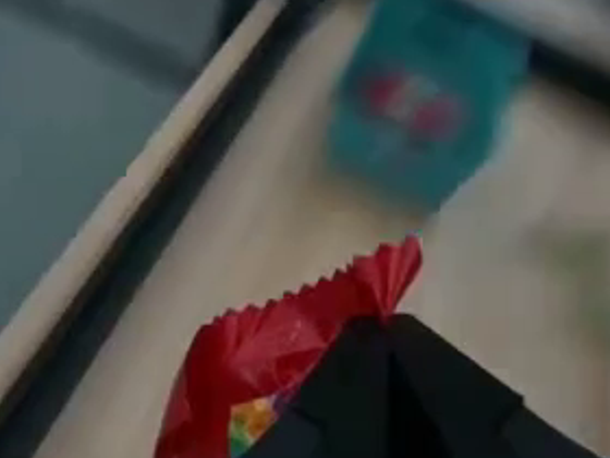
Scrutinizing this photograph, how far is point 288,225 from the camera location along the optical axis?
393mm

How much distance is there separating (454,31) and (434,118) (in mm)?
96

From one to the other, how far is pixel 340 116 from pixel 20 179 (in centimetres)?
108.0

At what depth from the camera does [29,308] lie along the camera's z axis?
31.0 centimetres

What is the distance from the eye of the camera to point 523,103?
534 millimetres

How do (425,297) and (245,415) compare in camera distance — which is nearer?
(245,415)

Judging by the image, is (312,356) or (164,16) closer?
(312,356)

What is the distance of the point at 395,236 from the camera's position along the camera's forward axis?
414 millimetres

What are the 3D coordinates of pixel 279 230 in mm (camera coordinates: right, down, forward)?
(-14, 1, 389)

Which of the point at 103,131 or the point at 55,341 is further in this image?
the point at 103,131

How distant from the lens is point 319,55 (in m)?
0.492

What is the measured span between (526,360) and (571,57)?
0.971ft

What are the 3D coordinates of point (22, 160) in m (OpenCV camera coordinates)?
(-0.548, -0.133, 1.368)

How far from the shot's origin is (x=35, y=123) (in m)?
1.428

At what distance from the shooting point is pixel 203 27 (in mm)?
1774

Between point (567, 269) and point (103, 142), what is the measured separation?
3.892 ft

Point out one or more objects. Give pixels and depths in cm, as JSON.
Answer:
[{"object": "shiny red wrapped candy packet", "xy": [255, 371], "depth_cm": 11.3}]

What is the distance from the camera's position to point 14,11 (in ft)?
5.251
